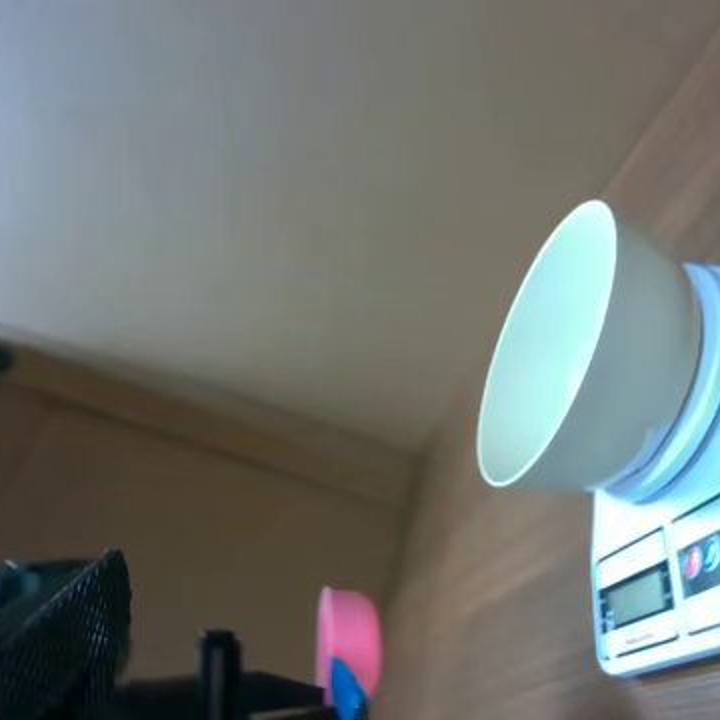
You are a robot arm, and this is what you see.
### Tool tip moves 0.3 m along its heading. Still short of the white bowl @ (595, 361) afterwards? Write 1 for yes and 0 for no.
0

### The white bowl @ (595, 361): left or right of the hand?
Right

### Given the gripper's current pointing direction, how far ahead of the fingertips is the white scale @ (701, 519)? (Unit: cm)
About 17.4 cm

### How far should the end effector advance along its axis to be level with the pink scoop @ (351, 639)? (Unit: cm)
About 21.9 cm

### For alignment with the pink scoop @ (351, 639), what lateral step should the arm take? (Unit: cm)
Left by 5.8 cm

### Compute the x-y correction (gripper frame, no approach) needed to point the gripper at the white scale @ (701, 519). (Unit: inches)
Right by 4.7 in / down by 4.9 in

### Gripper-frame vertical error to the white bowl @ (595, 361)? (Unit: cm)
Down by 4.7 cm

